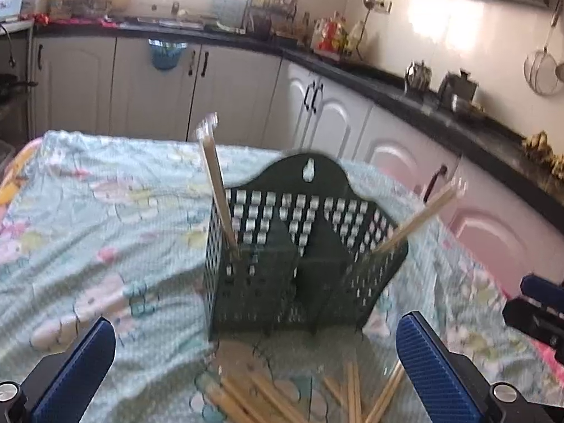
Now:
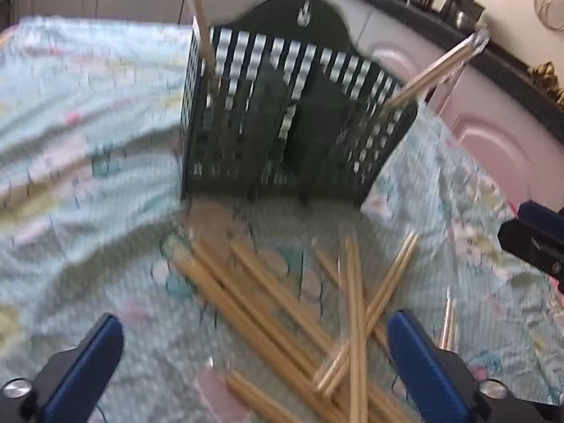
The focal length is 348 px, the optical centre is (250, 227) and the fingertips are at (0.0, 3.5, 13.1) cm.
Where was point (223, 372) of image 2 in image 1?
out of view
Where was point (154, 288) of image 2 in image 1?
[193, 416]
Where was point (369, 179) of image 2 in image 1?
[369, 304]
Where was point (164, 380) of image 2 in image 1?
out of view
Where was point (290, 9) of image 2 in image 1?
[296, 167]
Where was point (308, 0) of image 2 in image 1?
[310, 158]
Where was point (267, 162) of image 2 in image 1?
[280, 302]
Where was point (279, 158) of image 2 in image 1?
[291, 295]
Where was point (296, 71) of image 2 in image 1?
[303, 219]
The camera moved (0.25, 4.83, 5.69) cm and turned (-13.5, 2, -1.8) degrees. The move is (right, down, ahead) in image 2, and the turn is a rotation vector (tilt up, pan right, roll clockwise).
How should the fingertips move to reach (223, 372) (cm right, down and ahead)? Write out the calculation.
In image 1: out of view, so can't triangulate
Estimated depth ≈ 18.1 cm
Right of the camera ≈ -1.5 cm
Down from the camera ≈ 8.1 cm
Offset = (right, down, depth) - fingertips = (-1.5, 8.1, 18.1) - (0.0, 3.5, 13.1) = (-1.5, 4.6, 5.0) cm
Would closing now pinch that exact spot? no
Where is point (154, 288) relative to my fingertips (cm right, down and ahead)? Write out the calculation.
In image 1: (193, 416)
Lens distortion: too large to triangulate
Estimated depth ≈ 20.6 cm
Right of the camera ≈ -5.9 cm
Down from the camera ≈ 3.8 cm
Offset = (right, down, depth) - fingertips = (-5.9, 3.8, 20.6) - (0.0, 3.5, 13.1) = (-5.9, 0.3, 7.5) cm
Would closing now pinch that exact spot? no
